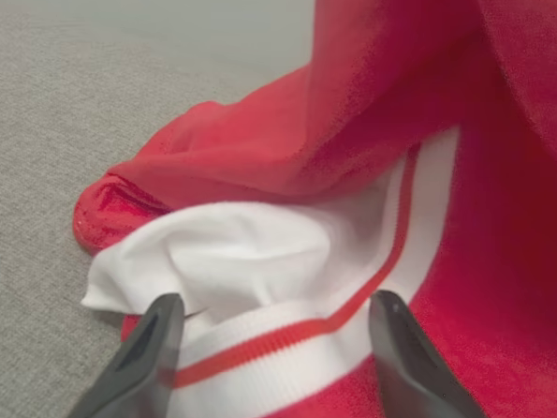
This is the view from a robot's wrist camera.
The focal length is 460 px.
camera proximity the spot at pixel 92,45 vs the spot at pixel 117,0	The spot at pixel 92,45.
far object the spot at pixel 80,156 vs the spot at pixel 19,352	The spot at pixel 80,156.
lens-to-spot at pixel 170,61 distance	31.0 centimetres.
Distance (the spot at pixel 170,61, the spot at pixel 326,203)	22.6 centimetres.
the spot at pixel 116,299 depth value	13.0 centimetres.
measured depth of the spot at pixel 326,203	12.1 centimetres.
